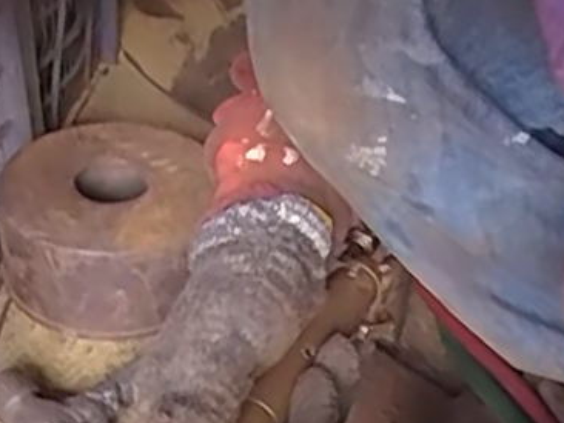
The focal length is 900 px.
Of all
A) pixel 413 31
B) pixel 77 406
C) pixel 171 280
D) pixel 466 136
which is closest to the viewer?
pixel 413 31

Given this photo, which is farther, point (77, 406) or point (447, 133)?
point (77, 406)

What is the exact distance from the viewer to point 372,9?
250 millimetres

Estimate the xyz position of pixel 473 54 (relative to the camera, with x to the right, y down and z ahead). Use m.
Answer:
(0.054, -0.044, 0.259)

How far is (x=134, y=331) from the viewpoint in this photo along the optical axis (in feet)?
1.997

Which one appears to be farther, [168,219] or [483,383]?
[168,219]

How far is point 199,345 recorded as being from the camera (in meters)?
0.348

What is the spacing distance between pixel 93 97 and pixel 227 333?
1.894 feet

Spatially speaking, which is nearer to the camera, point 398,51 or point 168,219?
point 398,51

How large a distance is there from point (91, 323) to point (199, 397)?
286 mm

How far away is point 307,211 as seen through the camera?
41.8 centimetres

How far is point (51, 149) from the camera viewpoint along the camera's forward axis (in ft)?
2.158

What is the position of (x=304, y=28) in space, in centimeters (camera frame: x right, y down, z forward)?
(0.7, -5.4, 26.7)

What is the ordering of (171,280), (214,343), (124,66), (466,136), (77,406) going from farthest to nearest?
(124,66), (171,280), (77,406), (214,343), (466,136)

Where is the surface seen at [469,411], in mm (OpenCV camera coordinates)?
(105, 113, 518)

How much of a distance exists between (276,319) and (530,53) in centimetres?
16.1

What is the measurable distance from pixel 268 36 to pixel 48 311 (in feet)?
1.246

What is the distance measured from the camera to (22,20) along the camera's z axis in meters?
0.655

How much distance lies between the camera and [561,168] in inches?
10.55

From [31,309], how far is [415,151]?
1.307 ft

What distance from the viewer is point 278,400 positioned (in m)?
0.384

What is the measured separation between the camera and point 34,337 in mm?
616

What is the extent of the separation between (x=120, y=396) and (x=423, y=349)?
22.4 cm
